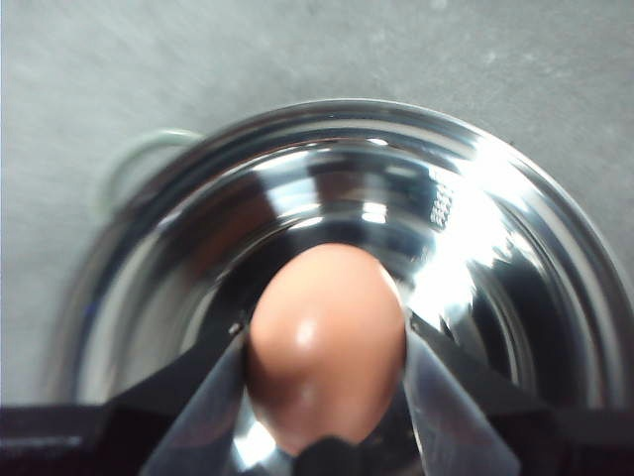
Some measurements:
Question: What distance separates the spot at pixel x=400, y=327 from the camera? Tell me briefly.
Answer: 4.6 inches or so.

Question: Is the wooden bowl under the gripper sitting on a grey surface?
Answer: The surface is grey, but the bowl is shiny metal, not wood.

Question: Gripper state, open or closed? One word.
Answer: Open

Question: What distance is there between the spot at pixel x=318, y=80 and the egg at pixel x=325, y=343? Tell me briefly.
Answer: Just about 13.0 inches.

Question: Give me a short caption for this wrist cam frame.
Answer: A gripper's fingers on either side of a brown egg over a shiny metal bowl.

